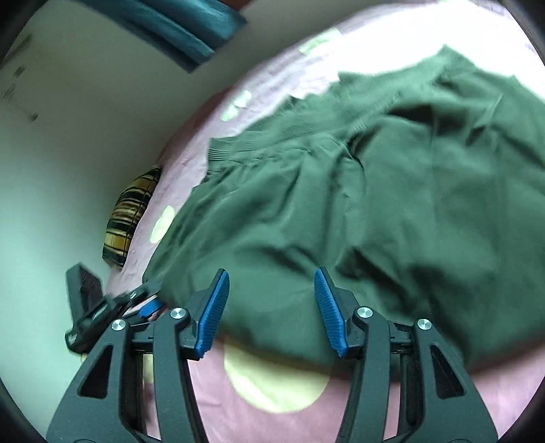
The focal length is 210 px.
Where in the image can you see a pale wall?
(67, 153)

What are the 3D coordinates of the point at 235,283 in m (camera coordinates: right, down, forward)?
(-0.027, 0.046, 0.147)

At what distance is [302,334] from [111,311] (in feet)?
0.659

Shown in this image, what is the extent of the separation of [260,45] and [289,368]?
81.3 centimetres

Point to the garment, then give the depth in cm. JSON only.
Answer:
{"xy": [357, 190], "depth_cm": 13.3}

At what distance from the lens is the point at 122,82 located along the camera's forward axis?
2.223 feet

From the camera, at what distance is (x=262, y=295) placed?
0.436 feet

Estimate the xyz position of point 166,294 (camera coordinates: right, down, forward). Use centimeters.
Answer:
(-11.6, 8.2, 19.9)

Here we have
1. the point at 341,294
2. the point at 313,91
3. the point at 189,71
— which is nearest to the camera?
the point at 341,294

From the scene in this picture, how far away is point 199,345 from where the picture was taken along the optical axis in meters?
0.061

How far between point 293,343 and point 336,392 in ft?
0.160

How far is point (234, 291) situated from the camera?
0.143 metres

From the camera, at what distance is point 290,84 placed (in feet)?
1.076

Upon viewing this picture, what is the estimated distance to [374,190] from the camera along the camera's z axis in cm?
11.2

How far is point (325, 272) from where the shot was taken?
0.108 m

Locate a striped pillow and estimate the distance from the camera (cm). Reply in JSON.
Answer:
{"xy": [129, 218], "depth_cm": 64.4}

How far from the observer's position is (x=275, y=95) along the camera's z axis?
0.347 m

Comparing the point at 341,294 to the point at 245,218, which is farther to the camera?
the point at 245,218

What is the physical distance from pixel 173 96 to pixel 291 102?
80.2 cm

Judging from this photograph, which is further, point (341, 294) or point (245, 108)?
point (245, 108)
